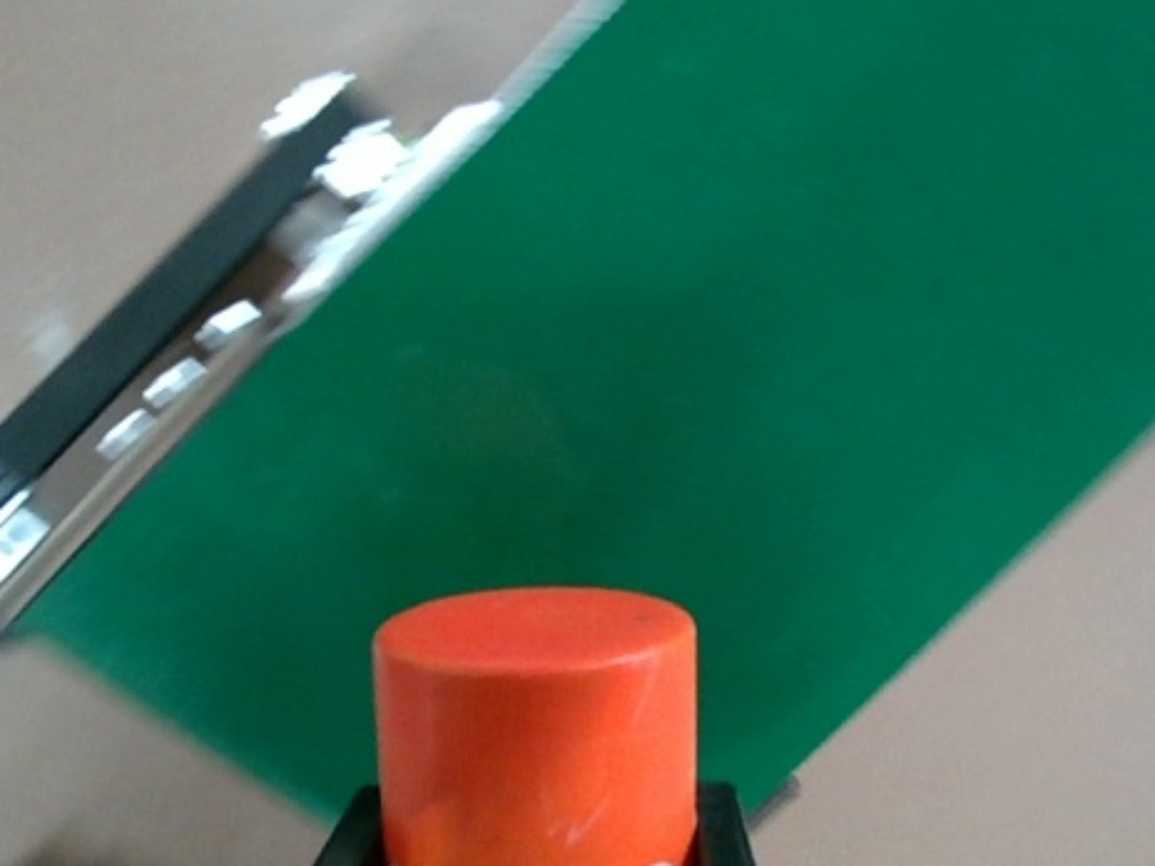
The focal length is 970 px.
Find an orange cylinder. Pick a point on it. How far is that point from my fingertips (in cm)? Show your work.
Where the fingertips would meet: pixel (547, 836), depth ~ 16.4 cm
Orange cylinder: pixel (536, 707), depth ~ 11.5 cm
Ahead = object depth - fingertip depth = 11.5 - 16.4 = -4.9 cm
Right of the fingertips ~ 0.2 cm
Down from the fingertips ~ -3.4 cm
Total distance = sqrt(ahead**2 + right**2 + down**2) = sqrt((-4.9)**2 + 0.2**2 + (-3.4)**2) = 6.0 cm
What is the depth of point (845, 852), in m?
0.329
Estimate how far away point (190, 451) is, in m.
0.177
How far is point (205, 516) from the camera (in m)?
0.181
